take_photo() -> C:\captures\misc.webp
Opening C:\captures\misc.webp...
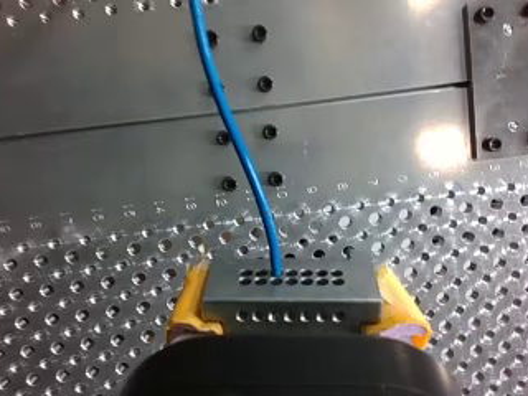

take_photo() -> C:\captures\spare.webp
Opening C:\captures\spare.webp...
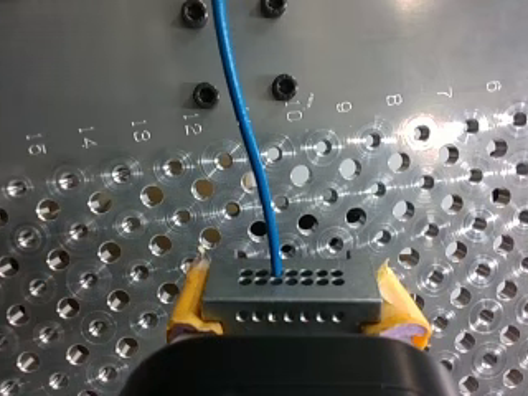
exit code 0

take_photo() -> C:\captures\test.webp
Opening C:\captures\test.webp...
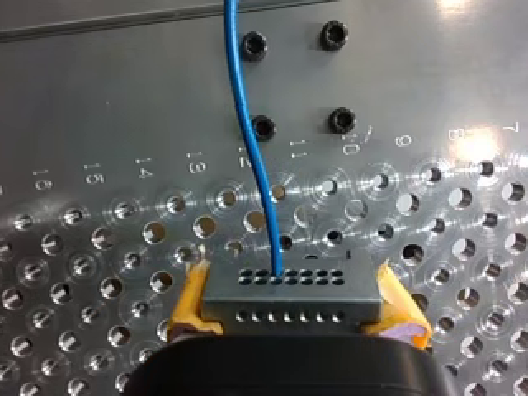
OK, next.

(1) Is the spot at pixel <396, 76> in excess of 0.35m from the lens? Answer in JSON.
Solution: {"value": false}
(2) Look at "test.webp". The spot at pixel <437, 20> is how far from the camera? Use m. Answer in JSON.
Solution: {"value_m": 0.184}
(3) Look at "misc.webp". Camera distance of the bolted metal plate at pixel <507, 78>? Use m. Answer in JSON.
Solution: {"value_m": 0.311}
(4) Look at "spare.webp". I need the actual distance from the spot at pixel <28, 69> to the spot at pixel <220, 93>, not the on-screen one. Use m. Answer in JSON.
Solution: {"value_m": 0.071}
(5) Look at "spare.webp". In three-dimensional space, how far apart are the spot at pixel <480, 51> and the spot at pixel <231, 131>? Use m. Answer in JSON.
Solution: {"value_m": 0.103}
